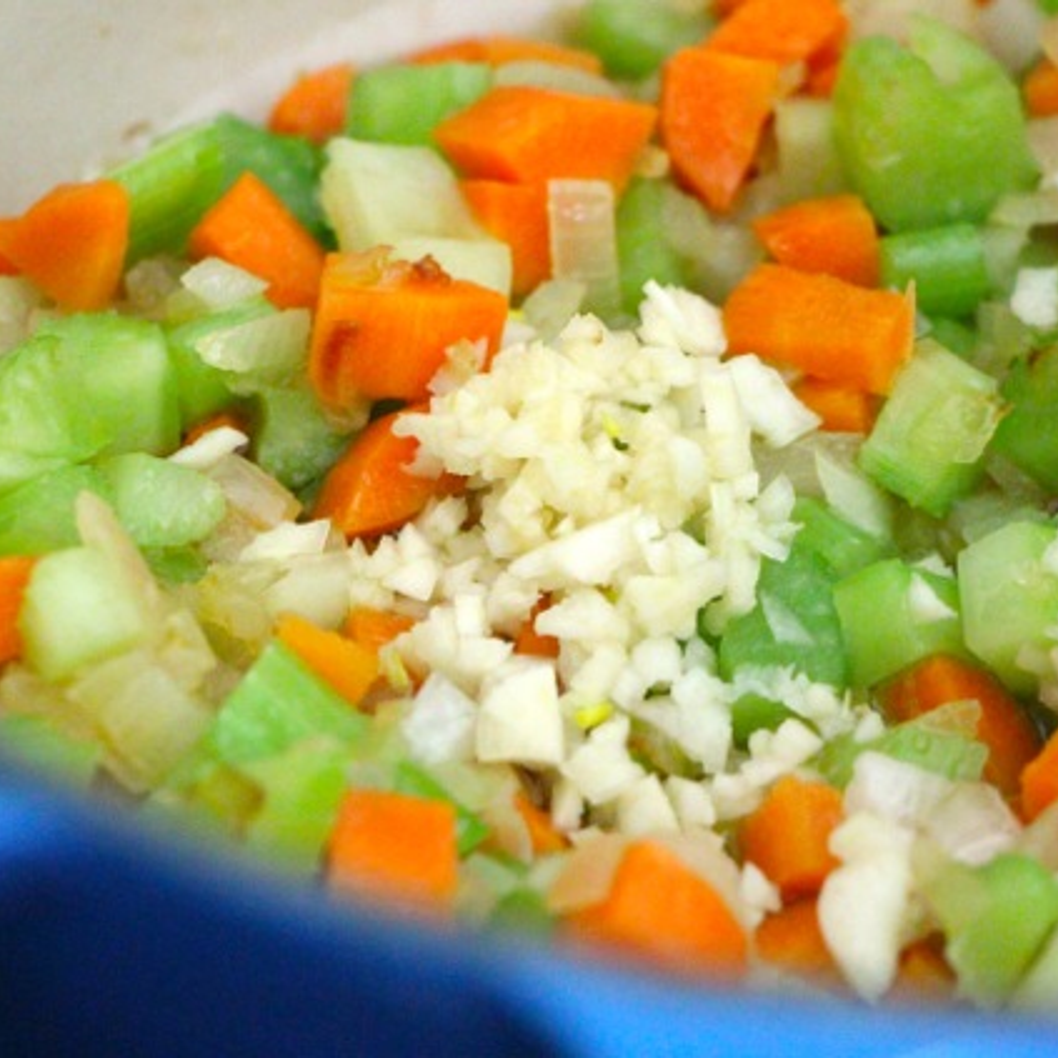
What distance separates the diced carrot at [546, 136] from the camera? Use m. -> 0.239 metres
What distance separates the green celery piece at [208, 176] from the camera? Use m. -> 0.241 metres
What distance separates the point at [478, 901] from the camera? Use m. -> 0.190 metres
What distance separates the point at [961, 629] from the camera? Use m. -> 0.214 metres
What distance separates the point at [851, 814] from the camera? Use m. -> 0.201 metres
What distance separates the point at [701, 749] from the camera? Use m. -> 0.207 metres
